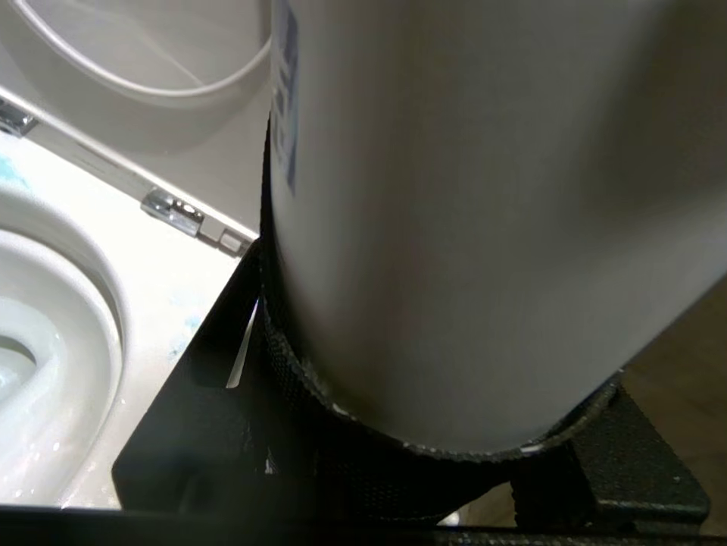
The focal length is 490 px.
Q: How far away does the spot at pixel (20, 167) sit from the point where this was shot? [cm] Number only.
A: 41.5
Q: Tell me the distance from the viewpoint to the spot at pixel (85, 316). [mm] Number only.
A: 470
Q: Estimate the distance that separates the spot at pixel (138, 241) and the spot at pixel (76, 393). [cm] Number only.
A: 16.4
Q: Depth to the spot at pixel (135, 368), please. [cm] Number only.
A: 38.7
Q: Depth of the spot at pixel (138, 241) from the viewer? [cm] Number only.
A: 43.7
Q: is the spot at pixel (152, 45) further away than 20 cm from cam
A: Yep
